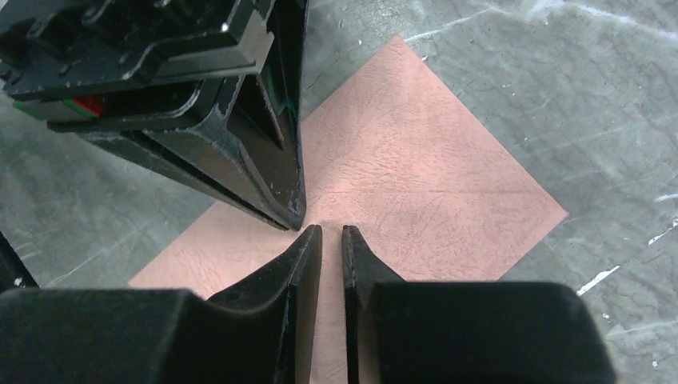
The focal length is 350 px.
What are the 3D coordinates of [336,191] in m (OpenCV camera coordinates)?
(-0.004, 0.001, 0.155)

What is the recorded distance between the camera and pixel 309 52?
6.22 inches

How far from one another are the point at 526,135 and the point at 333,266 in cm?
10.4

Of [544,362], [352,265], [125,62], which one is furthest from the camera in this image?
[352,265]

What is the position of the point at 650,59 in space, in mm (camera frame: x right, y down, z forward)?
(136, -58, 153)

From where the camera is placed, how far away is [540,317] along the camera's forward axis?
0.104 feet

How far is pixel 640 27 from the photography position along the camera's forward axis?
154 mm

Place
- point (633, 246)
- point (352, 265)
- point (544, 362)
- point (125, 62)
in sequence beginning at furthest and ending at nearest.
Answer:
point (633, 246), point (352, 265), point (125, 62), point (544, 362)

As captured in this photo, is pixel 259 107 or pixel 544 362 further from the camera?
pixel 259 107

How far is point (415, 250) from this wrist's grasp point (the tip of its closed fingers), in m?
0.038

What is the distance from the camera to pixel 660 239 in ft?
0.497

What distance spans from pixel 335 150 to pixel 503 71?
8.3 cm

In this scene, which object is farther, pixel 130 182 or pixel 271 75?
pixel 130 182

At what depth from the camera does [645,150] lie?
15.3 cm

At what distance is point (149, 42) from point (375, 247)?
0.116 metres

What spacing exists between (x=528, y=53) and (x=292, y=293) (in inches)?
5.82

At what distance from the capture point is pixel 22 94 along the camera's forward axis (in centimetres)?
7.7

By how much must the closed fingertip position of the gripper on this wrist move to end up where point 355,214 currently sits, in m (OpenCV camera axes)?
(0.010, -0.008, 0.005)

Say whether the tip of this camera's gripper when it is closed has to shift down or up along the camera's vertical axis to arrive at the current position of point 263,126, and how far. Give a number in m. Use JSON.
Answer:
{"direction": "up", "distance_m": 0.040}

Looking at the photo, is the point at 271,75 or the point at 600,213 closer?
the point at 271,75

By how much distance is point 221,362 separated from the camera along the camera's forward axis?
44 millimetres

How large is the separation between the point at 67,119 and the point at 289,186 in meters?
0.070

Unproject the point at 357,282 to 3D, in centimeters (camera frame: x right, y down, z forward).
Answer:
(0.3, 2.2, 8.3)

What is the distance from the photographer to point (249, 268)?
0.155 meters

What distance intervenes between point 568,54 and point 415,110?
7.3cm

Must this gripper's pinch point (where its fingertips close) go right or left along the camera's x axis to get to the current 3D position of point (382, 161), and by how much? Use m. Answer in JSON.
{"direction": "right", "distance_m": 0.022}

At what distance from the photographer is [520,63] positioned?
0.155 meters
